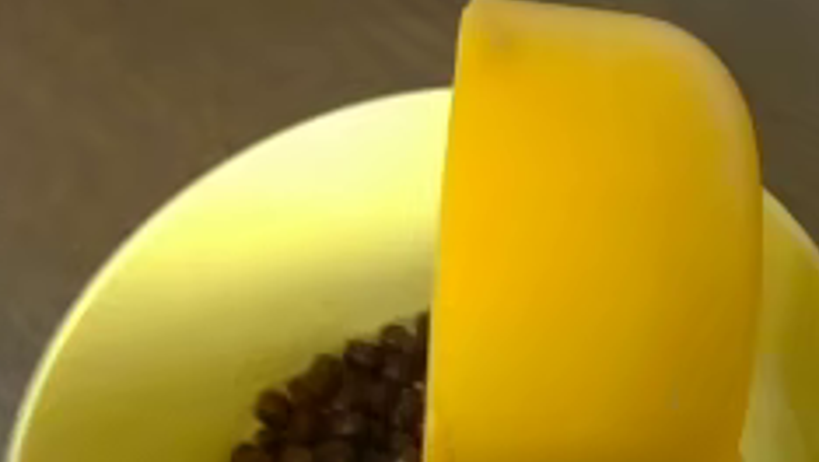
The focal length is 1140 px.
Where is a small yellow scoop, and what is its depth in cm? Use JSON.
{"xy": [600, 180], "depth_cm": 9.9}
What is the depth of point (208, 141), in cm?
30.9
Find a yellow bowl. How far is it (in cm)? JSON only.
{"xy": [271, 264], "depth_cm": 19.4}
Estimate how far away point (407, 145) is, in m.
0.185
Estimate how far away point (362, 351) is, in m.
0.205
